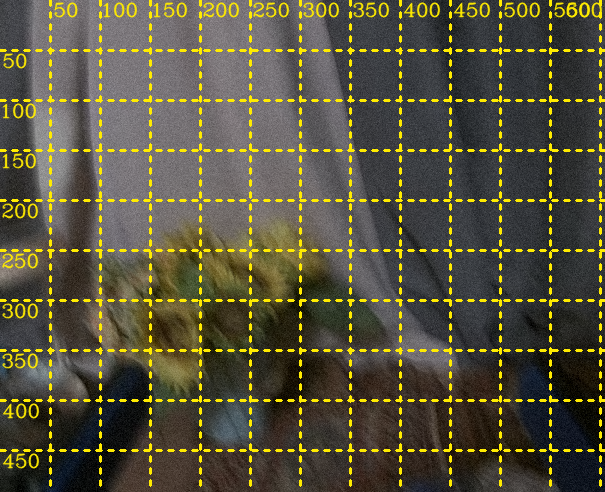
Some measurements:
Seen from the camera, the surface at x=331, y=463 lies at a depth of 19.8 in.
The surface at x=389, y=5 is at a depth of 17.7 in.
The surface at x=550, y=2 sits 16.0 in from the camera.
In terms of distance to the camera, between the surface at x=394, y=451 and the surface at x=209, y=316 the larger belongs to the surface at x=394, y=451.
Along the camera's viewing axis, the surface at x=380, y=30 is 18.7 in out.
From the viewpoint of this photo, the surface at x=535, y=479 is 13.8 in away.
